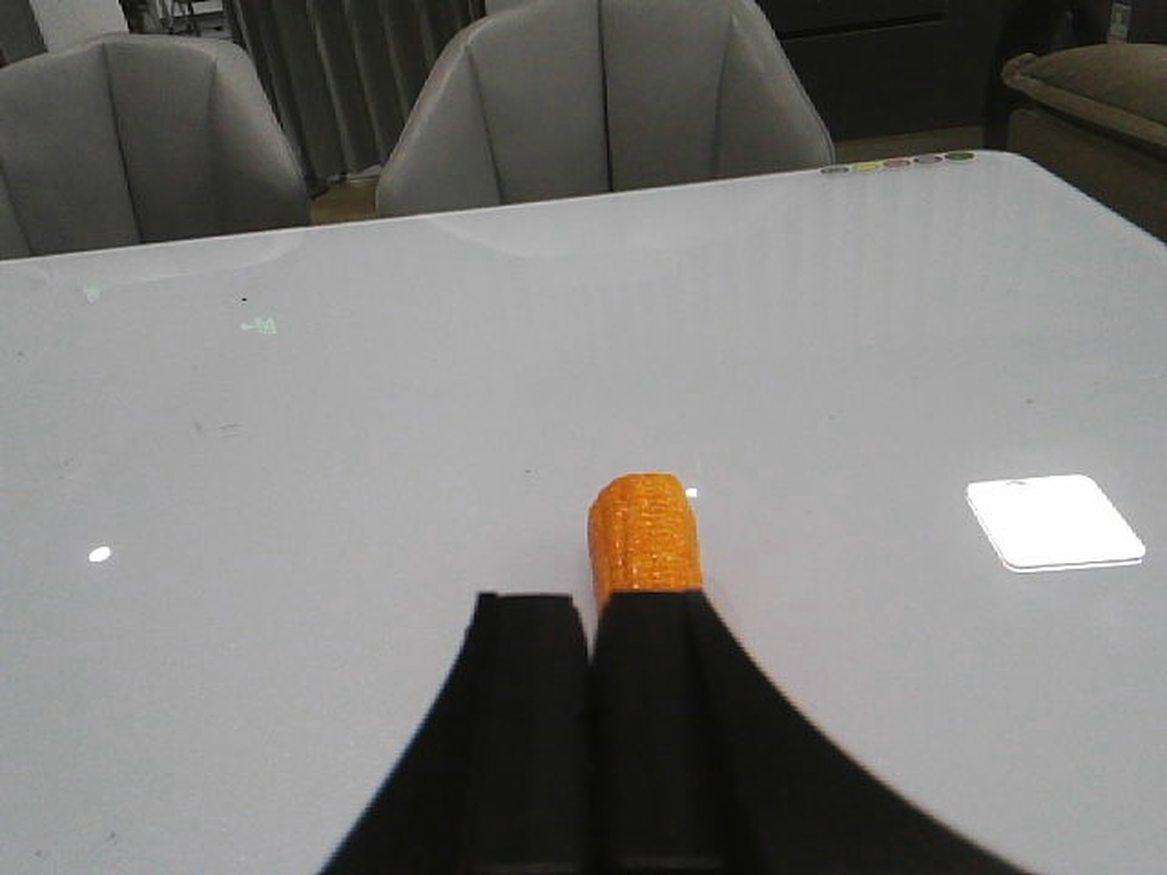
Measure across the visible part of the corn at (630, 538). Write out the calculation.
True size ≈ 4.2 cm
Opposite edges: (589, 544), (698, 530)
Size in pixels = √((698 − 589)² + (544 − 530)²) = 110 px
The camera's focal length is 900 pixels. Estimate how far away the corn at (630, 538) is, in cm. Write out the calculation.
Distance = focal length × true size ÷ size in pixels = 900 × 4.2 ÷ 110 = 34.4 cm
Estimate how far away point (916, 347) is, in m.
0.529
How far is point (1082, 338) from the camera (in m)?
0.515
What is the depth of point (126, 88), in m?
1.121
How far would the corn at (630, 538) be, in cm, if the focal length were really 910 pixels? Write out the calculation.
Distance = focal length × true size ÷ size in pixels = 910 × 4.2 ÷ 110 = 34.7 cm
